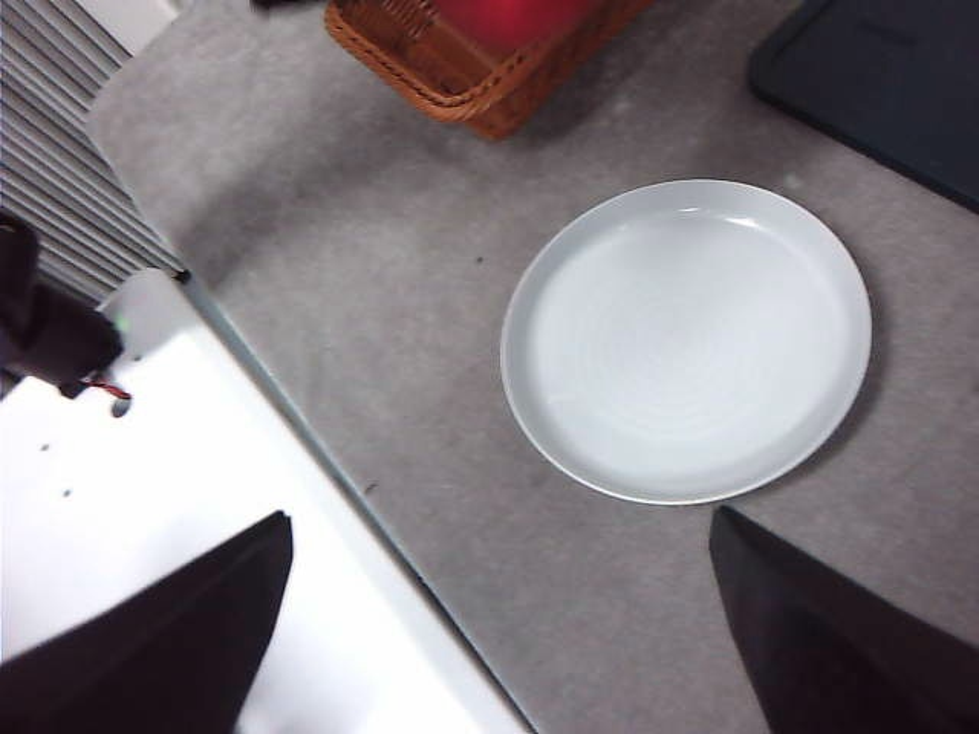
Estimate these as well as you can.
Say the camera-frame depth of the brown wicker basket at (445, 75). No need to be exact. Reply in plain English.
The distance from the camera to the brown wicker basket at (445, 75) comes out to 20 inches.

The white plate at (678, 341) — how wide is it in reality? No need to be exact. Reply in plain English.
To fit around the white plate at (678, 341), the fingers should spread 7 inches.

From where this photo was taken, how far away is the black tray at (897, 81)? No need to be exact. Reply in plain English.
Relative to the camera, the black tray at (897, 81) sits at a depth of 15 inches.

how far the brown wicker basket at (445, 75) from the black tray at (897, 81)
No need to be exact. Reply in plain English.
Going straight from the brown wicker basket at (445, 75) to the black tray at (897, 81) covers 12 inches.

